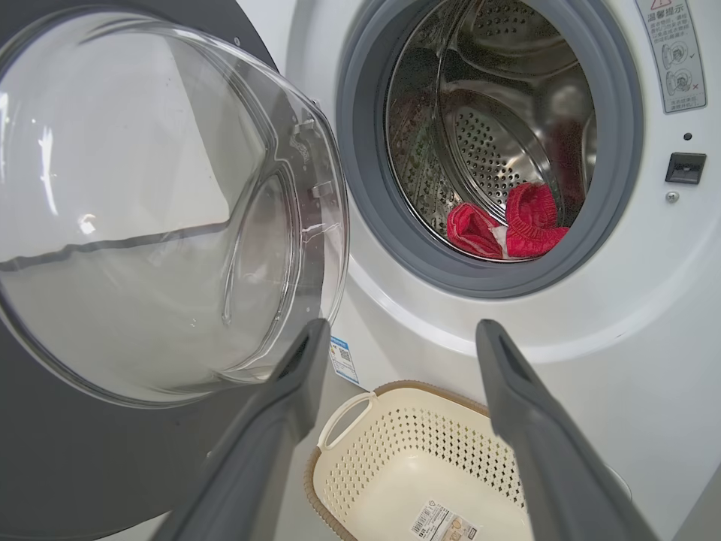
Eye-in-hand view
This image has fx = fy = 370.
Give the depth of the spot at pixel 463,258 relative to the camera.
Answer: 517 mm
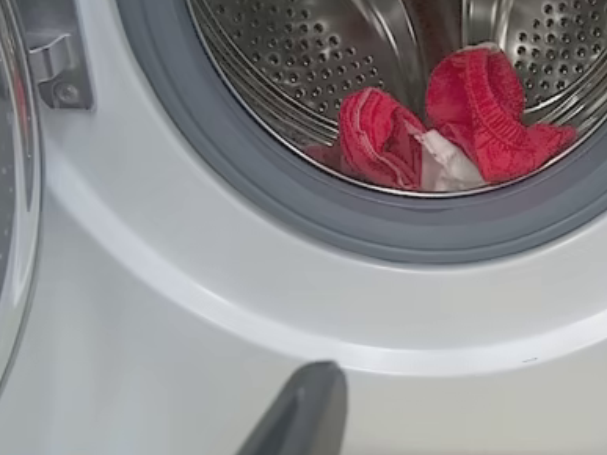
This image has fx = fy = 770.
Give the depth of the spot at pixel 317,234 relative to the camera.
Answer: 502 mm
